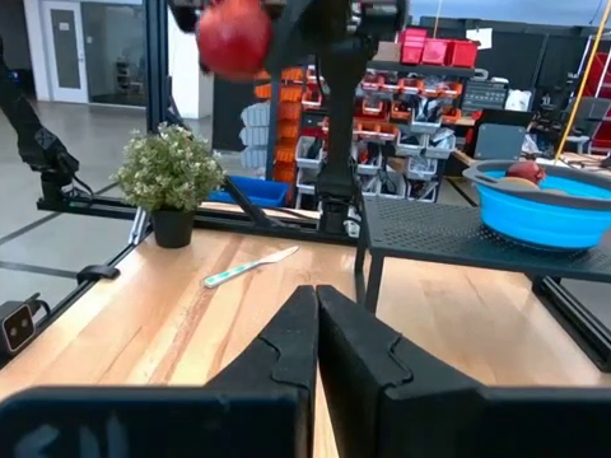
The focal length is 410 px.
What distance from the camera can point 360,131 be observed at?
242.3 centimetres

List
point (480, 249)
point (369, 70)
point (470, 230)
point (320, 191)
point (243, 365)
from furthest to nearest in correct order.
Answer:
point (369, 70), point (320, 191), point (470, 230), point (480, 249), point (243, 365)

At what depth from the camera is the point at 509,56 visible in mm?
4626

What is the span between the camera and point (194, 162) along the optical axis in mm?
668

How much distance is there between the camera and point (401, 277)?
28.83 inches

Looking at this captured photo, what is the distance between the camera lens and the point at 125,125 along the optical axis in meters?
4.918

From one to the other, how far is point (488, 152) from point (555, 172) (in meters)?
1.827

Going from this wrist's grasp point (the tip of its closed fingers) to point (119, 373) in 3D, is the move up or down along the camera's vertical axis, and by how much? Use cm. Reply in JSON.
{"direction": "down", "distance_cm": 14.2}

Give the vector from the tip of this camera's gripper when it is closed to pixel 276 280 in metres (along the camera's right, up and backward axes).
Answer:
(-0.051, -0.066, -0.569)

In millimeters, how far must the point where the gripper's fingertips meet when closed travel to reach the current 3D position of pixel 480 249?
466

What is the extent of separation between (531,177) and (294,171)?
2.183 m

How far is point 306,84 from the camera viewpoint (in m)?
2.559

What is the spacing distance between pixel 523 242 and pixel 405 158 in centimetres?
199.0

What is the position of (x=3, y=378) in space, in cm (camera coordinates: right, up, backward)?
(-32.3, -16.0, -40.8)

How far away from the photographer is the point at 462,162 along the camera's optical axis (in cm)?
235.4

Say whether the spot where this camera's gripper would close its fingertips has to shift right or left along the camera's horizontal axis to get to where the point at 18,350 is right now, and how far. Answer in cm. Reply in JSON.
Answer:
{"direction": "left", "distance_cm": 33.1}

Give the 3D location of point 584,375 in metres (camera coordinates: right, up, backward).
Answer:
(0.346, -0.183, -0.534)

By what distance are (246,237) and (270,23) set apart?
0.606 metres

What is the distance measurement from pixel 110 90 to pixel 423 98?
4340 mm

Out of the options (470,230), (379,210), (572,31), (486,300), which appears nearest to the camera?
(470,230)

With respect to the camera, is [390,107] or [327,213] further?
[390,107]

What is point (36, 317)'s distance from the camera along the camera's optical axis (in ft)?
1.746

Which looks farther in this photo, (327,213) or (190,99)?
(190,99)

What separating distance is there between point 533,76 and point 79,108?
5.536 m

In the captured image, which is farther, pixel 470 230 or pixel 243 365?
pixel 470 230

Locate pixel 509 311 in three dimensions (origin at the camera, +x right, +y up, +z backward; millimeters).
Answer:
(318, -129, -665)

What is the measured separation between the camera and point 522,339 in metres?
0.597
